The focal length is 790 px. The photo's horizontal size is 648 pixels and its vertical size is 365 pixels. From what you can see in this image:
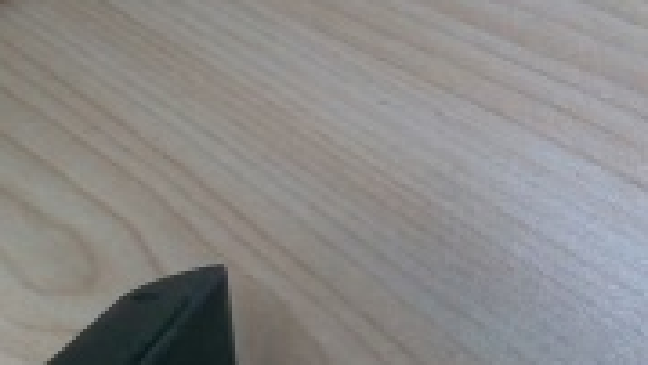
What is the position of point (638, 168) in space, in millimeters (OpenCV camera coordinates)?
(49, -3, 117)

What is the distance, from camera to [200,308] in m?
0.083

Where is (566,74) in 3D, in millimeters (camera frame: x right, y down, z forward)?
(41, -18, 129)

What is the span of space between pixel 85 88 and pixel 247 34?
2.8 centimetres

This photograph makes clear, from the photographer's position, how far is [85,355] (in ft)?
0.240

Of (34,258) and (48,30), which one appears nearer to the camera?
(34,258)

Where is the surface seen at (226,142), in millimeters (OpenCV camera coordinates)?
(-15, -6, 131)

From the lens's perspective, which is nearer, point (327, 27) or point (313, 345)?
point (313, 345)

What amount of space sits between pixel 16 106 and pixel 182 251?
4.2 cm

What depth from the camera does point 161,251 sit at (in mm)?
122

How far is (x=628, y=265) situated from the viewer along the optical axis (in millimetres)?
108

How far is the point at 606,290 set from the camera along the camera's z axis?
0.349 ft

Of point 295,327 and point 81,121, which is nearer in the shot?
point 295,327

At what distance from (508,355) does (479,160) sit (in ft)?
0.107

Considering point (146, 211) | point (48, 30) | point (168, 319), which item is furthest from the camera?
point (48, 30)

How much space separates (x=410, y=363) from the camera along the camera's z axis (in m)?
0.105

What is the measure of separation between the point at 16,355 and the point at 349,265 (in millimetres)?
47

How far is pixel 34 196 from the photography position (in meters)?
0.131

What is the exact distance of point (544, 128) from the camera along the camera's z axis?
0.405 feet

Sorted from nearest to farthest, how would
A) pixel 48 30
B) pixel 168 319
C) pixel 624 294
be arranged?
pixel 168 319 → pixel 624 294 → pixel 48 30

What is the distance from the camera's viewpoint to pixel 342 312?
11.1cm

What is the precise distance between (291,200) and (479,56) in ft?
0.135

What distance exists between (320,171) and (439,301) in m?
0.029
